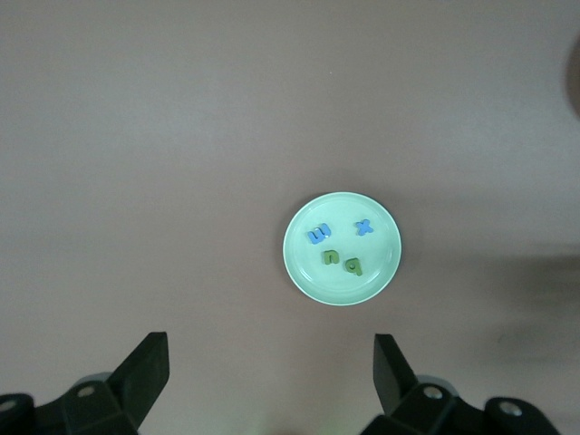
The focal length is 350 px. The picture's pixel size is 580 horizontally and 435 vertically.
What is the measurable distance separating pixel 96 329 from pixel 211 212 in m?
0.323

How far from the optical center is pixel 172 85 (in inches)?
22.62

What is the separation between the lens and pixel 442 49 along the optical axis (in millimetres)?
558

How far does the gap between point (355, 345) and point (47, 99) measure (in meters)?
0.690

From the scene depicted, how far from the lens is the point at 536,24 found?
0.549 m

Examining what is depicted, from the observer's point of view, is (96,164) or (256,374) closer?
(96,164)

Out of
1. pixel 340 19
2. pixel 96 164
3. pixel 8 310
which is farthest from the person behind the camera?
pixel 8 310

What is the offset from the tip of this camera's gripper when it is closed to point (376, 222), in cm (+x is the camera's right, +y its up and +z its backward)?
(15.4, 6.0, -44.1)

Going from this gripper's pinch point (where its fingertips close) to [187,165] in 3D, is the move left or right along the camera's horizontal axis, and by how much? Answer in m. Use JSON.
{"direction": "left", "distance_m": 0.170}

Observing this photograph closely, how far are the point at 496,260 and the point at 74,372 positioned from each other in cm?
82.3

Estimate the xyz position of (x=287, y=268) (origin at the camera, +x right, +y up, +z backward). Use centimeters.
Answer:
(-0.9, -8.1, -60.6)

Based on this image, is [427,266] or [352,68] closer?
[352,68]

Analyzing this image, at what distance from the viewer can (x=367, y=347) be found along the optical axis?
2.163 feet

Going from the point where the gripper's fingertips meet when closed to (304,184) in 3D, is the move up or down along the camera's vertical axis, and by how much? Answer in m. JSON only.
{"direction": "up", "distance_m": 0.126}

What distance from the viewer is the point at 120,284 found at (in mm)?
644

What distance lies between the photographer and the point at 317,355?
0.664m

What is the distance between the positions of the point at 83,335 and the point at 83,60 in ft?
1.623

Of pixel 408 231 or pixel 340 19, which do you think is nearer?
pixel 340 19

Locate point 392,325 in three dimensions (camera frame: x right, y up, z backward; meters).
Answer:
(0.185, -0.194, -0.650)

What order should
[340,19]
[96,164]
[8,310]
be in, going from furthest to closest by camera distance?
[8,310]
[96,164]
[340,19]

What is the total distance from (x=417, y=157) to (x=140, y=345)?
55.2cm

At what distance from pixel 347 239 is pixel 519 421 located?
526 mm

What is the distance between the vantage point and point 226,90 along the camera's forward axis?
0.575 metres

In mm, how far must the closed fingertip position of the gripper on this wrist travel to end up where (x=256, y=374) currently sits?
565

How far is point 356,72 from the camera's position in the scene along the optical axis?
0.567m

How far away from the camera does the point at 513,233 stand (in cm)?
61.3

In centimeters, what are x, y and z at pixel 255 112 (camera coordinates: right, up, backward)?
(-6.3, 18.0, -58.1)
